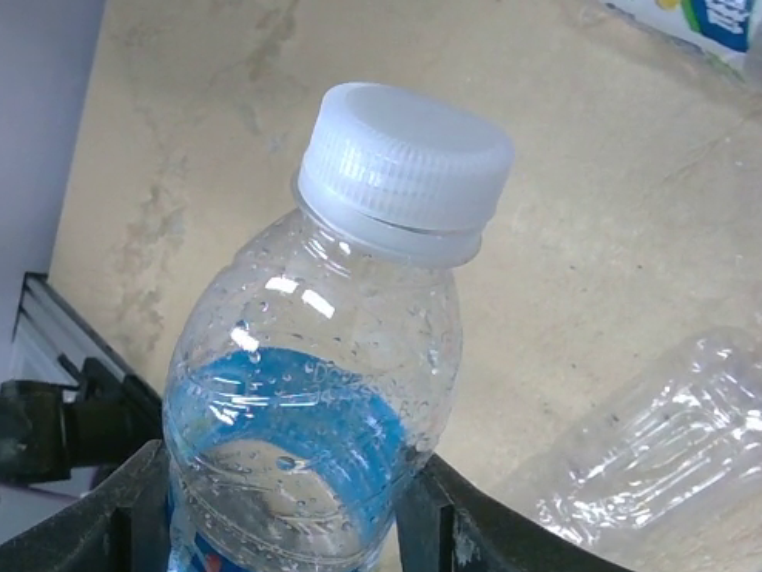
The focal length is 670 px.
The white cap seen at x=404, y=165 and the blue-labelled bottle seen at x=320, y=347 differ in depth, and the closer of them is the white cap.
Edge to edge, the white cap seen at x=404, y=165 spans 29 mm.
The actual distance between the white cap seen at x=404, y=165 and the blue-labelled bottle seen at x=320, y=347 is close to 34 mm.
